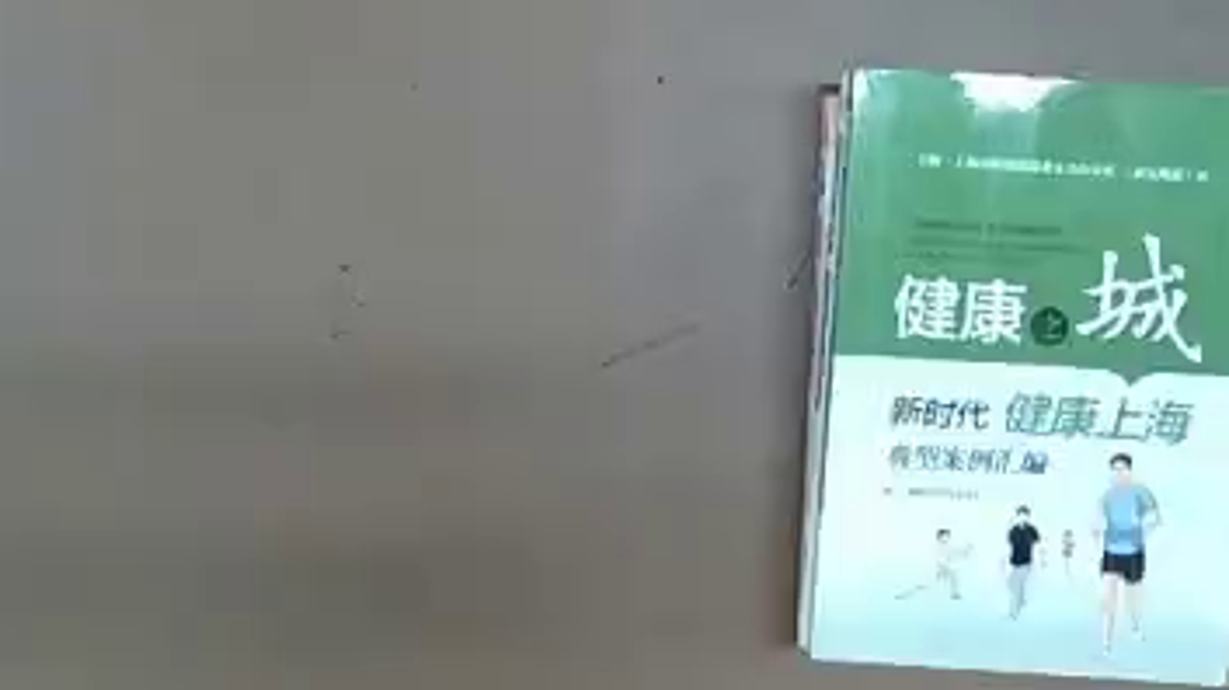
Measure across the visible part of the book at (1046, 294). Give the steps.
Real span ≈ 23.9 cm
Edges: (1025, 672), (1059, 80)
Span in pixels = √((1059 − 1025)² + (672 − 80)²) = 593 px
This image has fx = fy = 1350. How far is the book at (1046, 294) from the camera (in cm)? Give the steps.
Distance = focal length × real span / span in pixels = 1350 × 23.9 / 593 = 54.4 cm
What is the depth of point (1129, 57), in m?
0.56
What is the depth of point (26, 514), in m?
0.59
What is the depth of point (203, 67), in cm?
56.7
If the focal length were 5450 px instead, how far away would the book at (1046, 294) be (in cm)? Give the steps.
Distance = focal length × real span / span in pixels = 5450 × 23.9 / 593 = 219.7 cm
